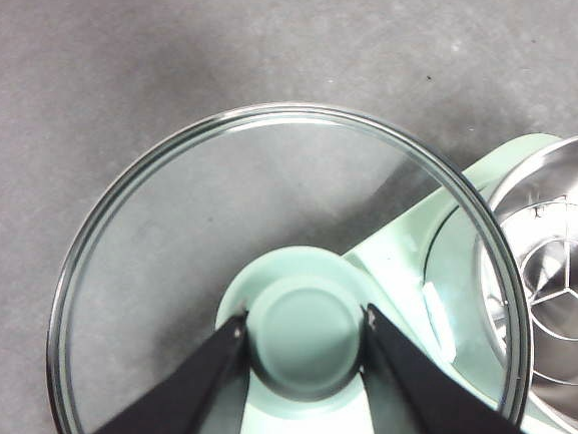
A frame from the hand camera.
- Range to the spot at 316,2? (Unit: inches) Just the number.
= 16.1
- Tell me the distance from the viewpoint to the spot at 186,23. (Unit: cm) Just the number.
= 40.2
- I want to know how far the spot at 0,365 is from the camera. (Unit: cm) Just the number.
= 34.3
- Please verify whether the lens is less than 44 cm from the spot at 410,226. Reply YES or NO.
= YES
